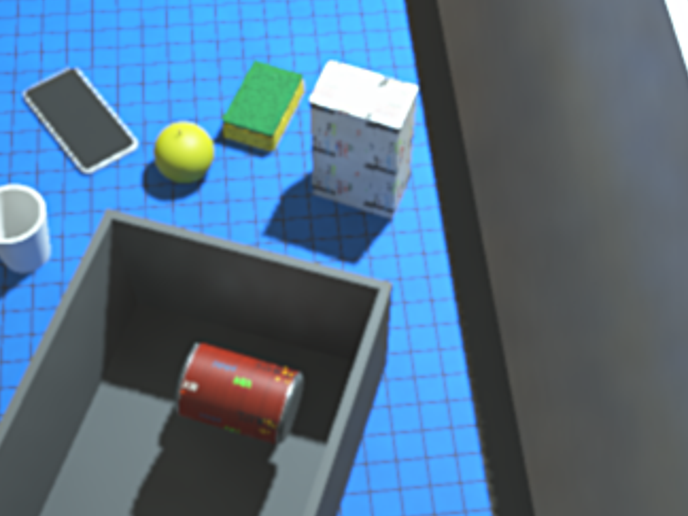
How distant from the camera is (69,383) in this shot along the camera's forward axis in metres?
1.170

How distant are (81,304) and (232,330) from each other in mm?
200

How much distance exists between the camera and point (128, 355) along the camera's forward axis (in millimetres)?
1280

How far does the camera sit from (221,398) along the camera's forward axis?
110.8cm

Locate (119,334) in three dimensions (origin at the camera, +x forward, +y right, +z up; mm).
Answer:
(1284, -247, -85)

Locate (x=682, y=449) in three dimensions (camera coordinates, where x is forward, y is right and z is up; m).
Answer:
(1.192, 0.355, -0.200)

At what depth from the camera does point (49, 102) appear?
1.467m

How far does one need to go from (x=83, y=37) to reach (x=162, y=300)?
0.434 meters

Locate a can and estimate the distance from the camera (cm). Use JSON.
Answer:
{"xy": [238, 393], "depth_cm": 110.6}

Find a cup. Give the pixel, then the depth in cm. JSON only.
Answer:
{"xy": [11, 221], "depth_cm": 134.4}

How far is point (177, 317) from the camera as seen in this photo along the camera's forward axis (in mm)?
1307

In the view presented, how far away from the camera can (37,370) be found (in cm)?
108.4

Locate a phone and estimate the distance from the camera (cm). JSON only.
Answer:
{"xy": [79, 119], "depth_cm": 145.3}

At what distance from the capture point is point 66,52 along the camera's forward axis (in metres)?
1.524

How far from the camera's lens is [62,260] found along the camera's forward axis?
53.21 inches
